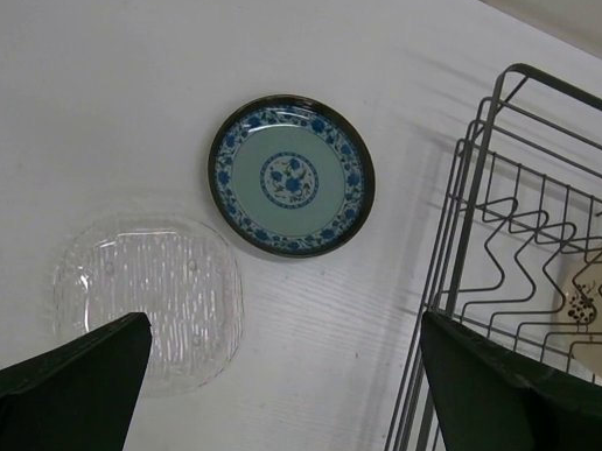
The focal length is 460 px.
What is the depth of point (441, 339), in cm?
12.4
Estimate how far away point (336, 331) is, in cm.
40.2
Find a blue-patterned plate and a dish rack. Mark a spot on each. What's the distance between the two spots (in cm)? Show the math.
Blue-patterned plate: pixel (289, 163), depth ≈ 41.4 cm
Dish rack: pixel (541, 189), depth ≈ 48.0 cm
Difference in the image plane ≈ 26.6 cm
Depth difference = 48.0 - 41.4 = 6.6 cm
Total distance = √(difference in the image plane² + depth difference²) = √(26.6² + 6.6²) = 27.4 cm
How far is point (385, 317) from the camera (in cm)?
41.5
